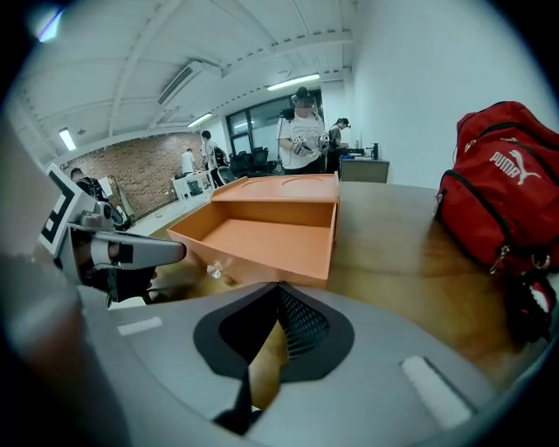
Which is closer to where the photo was taken from, the surface at (188, 187) or the surface at (267, 121)? Answer in JSON.
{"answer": "surface at (188, 187)"}
For this image, determine the depth of the person at (300, 131). In cm, please. Roughly is fine. Answer in JSON.
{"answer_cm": 108}
how far past the surface at (238, 233) is the surface at (175, 117), depth-wise
In cm, please. Roughly is fine. Answer in JSON.
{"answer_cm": 241}
